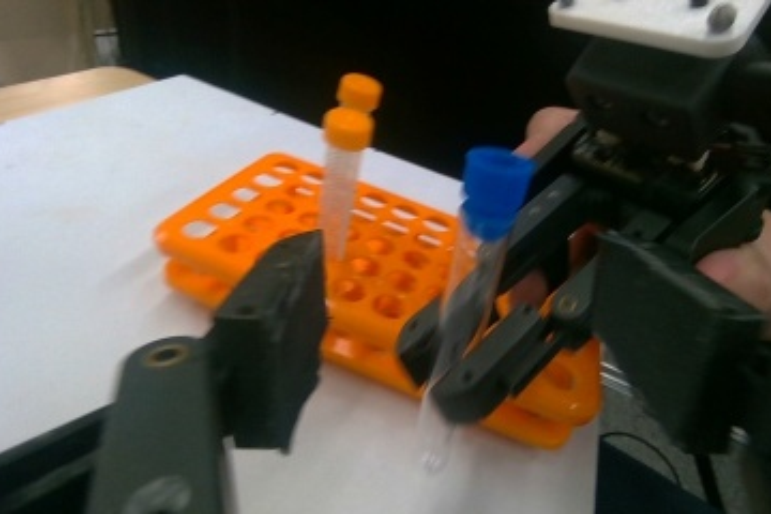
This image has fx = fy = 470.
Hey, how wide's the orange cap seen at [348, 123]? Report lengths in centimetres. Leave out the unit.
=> 2.0
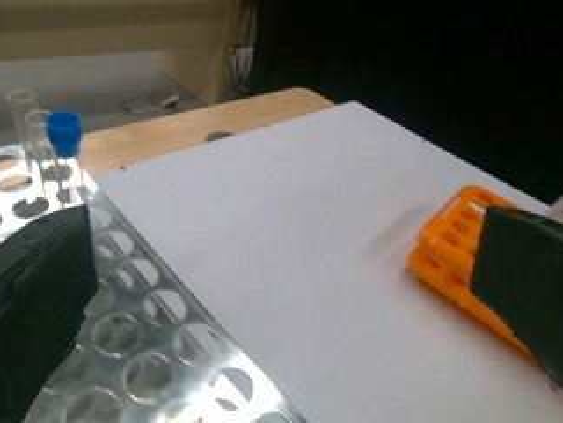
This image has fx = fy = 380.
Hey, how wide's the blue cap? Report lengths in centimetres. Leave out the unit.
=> 1.5
